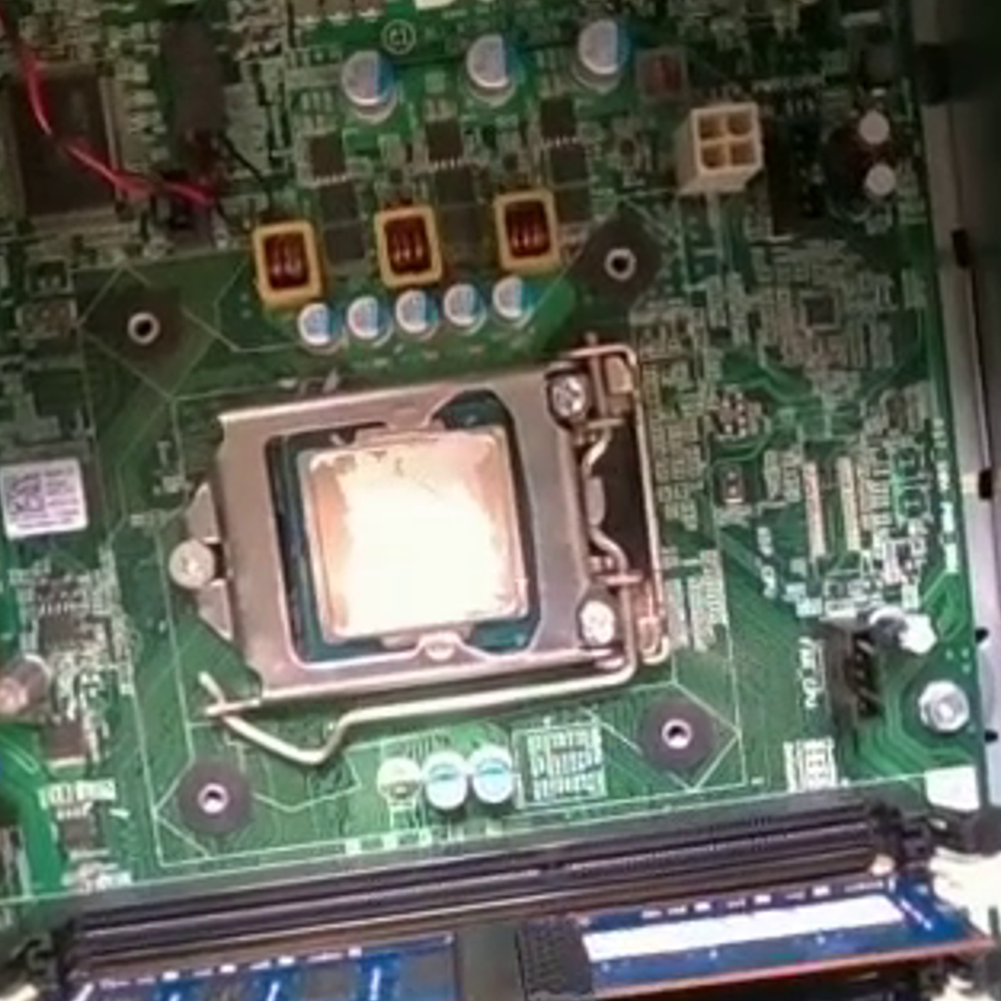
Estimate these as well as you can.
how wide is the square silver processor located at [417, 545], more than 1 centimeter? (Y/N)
Y
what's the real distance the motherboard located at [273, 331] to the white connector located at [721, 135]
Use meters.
0.073 meters
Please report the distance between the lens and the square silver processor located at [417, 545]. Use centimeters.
19.5 centimeters
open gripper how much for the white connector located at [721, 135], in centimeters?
1.3 centimeters
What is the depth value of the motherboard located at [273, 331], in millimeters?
196 millimeters
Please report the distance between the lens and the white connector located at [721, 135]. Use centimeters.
18.5 centimeters
